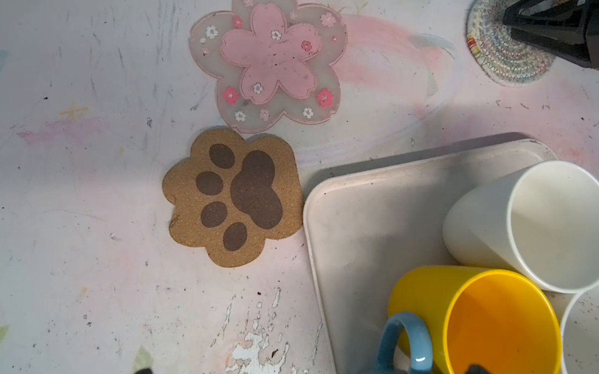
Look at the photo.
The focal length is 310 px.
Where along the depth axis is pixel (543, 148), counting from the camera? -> Depth: 12.8 inches.
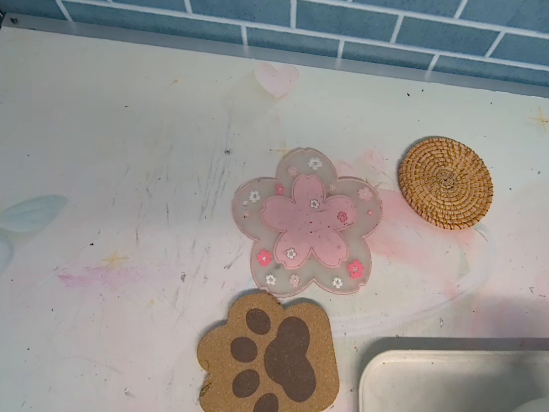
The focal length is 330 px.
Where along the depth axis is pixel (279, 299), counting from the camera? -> Depth: 12.3 inches.
